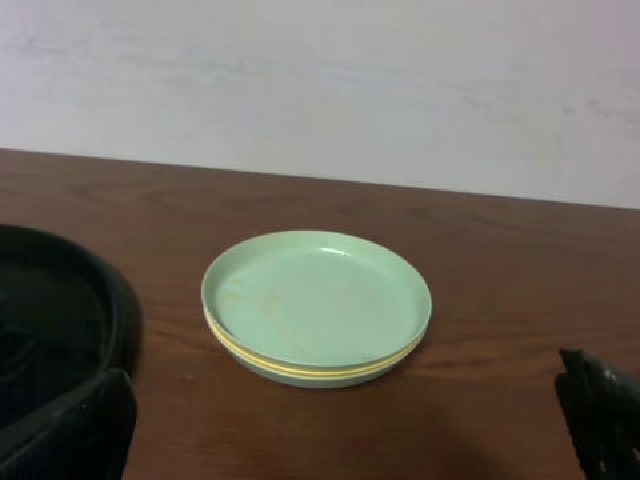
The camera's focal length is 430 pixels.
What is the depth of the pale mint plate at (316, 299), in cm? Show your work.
True span ~ 18.1 cm
Edge pixels: (203, 300), (431, 300)
Span in the image = 431 - 203 = 228 px
Distance = focal length * true span / span in the image = 430 * 18.1 / 228 = 34.1 cm
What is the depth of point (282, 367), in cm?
28.7
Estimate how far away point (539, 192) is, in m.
0.608
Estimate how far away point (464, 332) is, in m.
0.363
